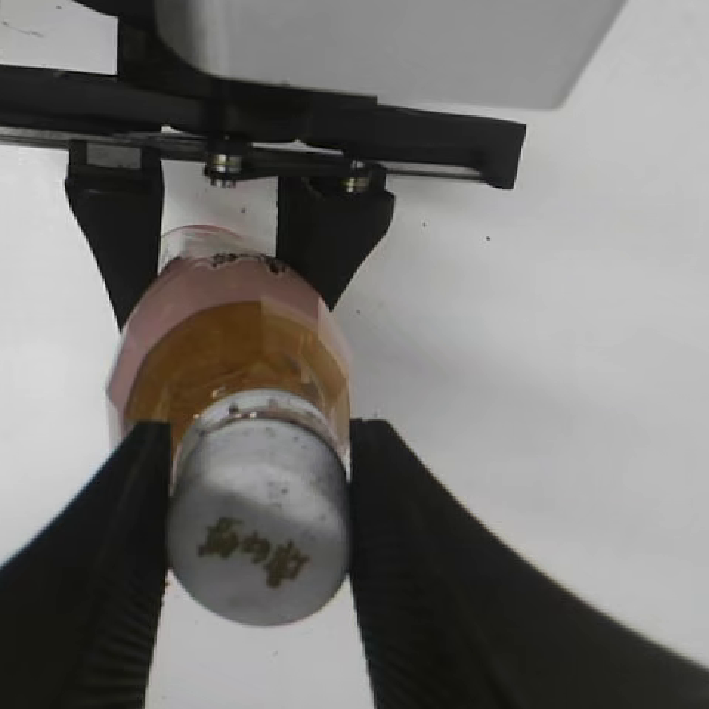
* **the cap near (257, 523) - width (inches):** 1.0
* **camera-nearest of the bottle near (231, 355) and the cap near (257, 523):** cap
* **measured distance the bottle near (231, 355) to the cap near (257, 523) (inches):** 1.7
